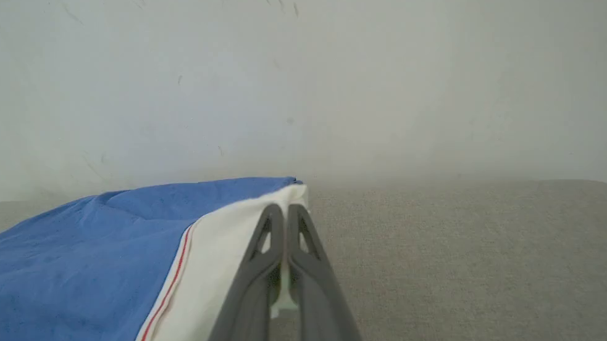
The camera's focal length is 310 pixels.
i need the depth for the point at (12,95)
44.7 centimeters

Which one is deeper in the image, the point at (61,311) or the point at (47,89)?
the point at (47,89)

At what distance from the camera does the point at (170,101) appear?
44.6 centimeters

